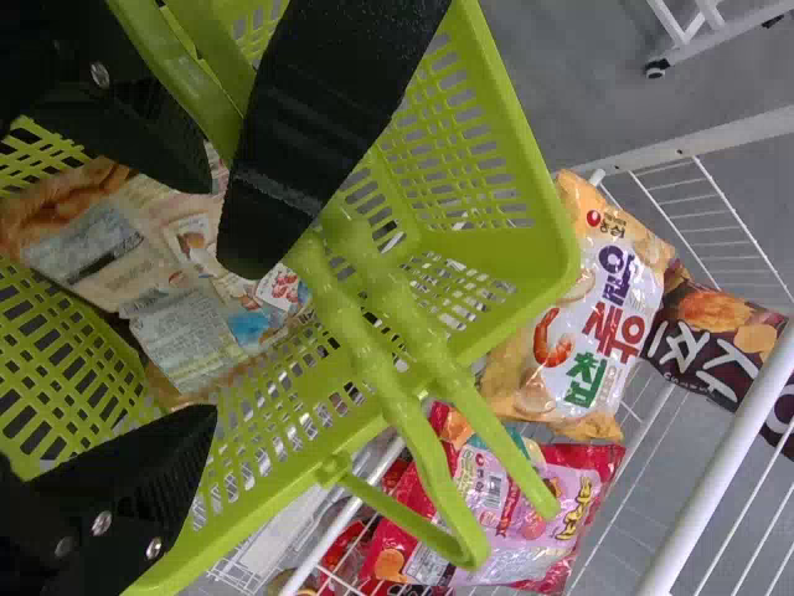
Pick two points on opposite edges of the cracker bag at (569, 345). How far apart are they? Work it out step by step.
Actual span ≈ 25.7 cm
Edge pixels: (546, 422), (612, 206)
Apparent span = √((612 − 546)² + (422 − 206)²) = 226 px
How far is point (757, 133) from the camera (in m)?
0.472
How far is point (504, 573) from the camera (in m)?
0.457
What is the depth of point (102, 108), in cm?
11.5
